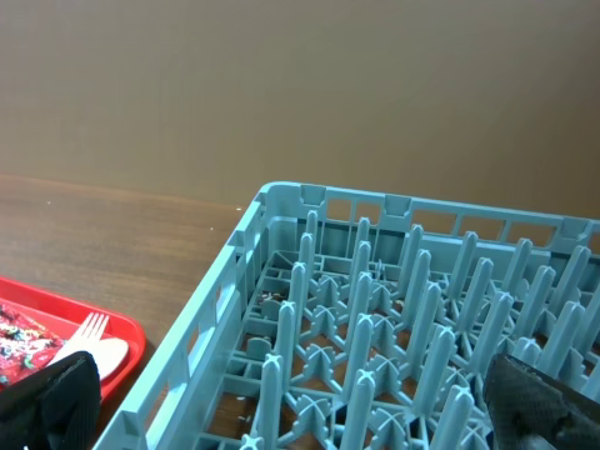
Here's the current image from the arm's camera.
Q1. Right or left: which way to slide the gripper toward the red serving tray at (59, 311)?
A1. I'd say left.

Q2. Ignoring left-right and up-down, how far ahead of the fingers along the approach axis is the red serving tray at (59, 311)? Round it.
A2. I'd say 0.23 metres.

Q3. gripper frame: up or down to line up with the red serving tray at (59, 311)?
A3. Move the gripper down.

